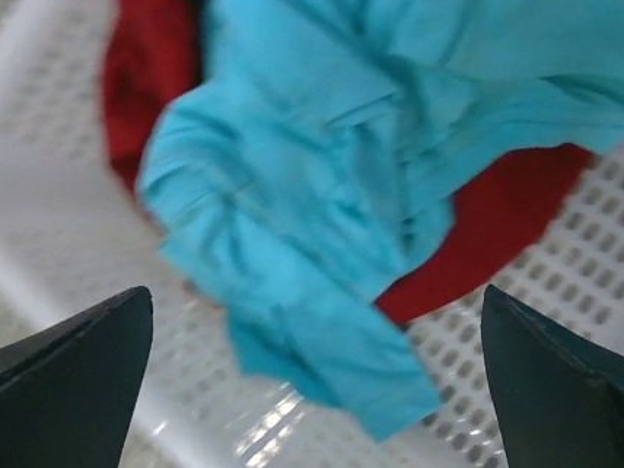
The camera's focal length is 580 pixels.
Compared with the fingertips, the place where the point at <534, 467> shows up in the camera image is lower.
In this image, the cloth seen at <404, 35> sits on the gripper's right.
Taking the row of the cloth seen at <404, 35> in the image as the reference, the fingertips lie below it.
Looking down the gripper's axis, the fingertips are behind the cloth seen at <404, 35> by 5 inches.
